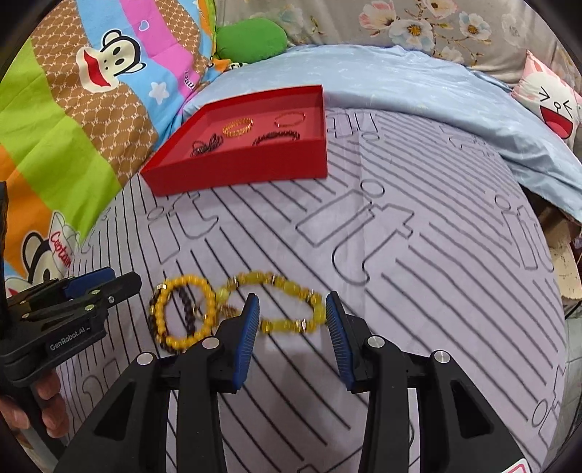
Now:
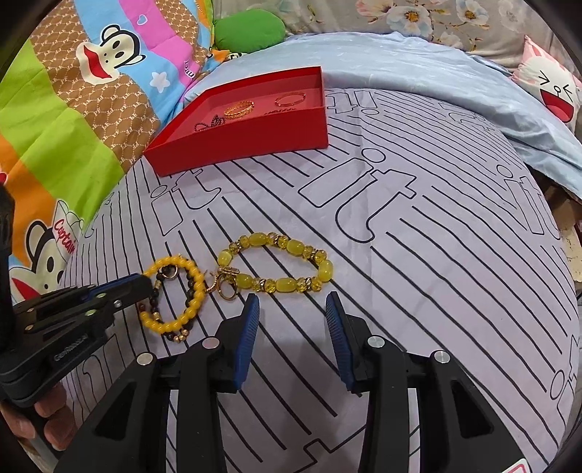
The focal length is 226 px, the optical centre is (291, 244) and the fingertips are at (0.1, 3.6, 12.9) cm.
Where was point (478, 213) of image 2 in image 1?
[473, 251]
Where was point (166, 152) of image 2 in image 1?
[163, 174]
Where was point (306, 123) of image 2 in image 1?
[305, 153]
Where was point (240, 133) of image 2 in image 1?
[238, 161]
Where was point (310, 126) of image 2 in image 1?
[309, 156]
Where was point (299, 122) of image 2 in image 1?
[298, 152]
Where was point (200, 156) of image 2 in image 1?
[198, 180]
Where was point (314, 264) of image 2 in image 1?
[309, 305]
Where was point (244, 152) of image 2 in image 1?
[242, 178]
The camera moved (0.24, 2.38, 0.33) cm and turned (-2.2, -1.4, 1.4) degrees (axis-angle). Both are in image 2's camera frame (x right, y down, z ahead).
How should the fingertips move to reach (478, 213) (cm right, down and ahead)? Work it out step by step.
In image 1: (473, 251)
Lens distortion: too large to triangulate
Estimated depth ≈ 14.8 cm
Right of the camera ≈ 16.6 cm
Down from the camera ≈ -2.8 cm
From the fingertips = (right, down, depth) − fingertips = (16.6, -2.8, 14.8) − (0.1, 3.6, 12.9) = (16.5, -6.4, 1.9) cm
If I closed now, would that point be between the fingertips? no
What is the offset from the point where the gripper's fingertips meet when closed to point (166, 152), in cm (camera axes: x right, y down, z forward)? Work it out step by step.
In image 1: (163, 174)
Lens distortion: too large to triangulate
Estimated depth ≈ 23.9 cm
Right of the camera ≈ -16.0 cm
Down from the camera ≈ -11.8 cm
From the fingertips = (right, down, depth) − fingertips = (-16.0, -11.8, 23.9) − (0.1, 3.6, 12.9) = (-16.1, -15.4, 11.0) cm
If I closed now, would that point be between the fingertips? no
